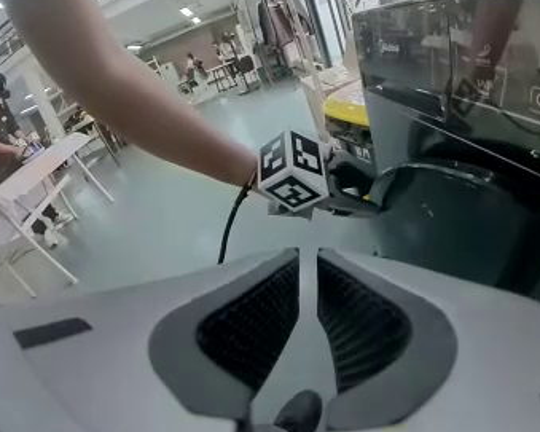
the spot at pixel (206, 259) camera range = 133 cm.
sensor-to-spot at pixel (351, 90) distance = 81 cm.
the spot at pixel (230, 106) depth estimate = 354 cm.
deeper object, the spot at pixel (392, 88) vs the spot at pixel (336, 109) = The spot at pixel (336, 109).
